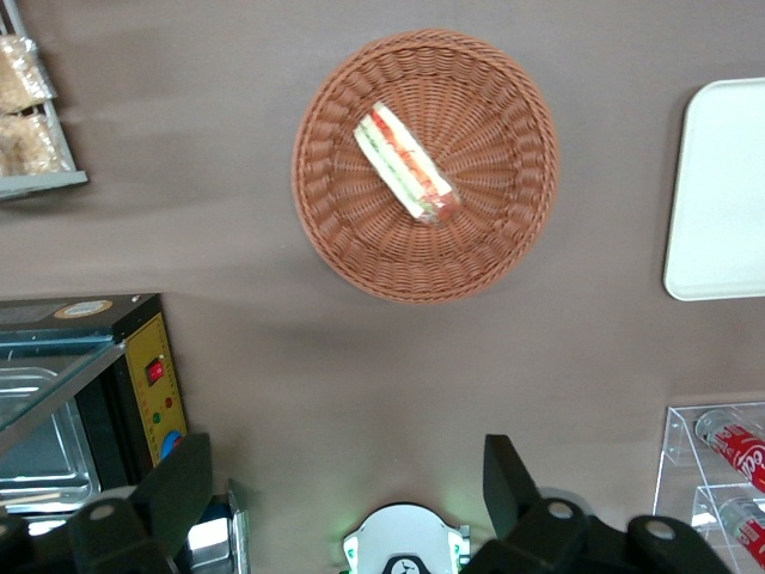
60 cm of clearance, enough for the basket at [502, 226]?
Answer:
Yep
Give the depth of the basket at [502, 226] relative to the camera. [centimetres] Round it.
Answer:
Roughly 56 cm
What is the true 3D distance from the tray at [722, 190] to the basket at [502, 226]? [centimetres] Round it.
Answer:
Roughly 28 cm
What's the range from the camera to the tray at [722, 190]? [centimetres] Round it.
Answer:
Roughly 57 cm
